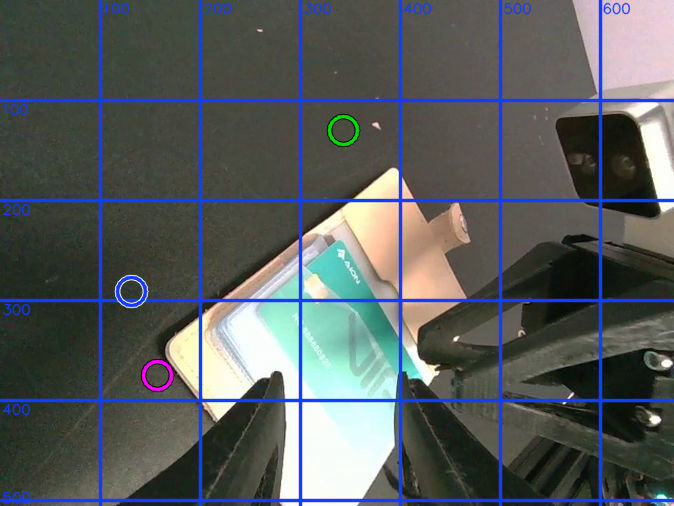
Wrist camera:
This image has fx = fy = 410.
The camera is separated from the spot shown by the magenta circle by 13.6 cm.
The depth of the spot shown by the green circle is 21.7 cm.
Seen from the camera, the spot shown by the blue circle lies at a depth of 13.6 cm.
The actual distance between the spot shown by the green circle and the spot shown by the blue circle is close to 13.3 cm.
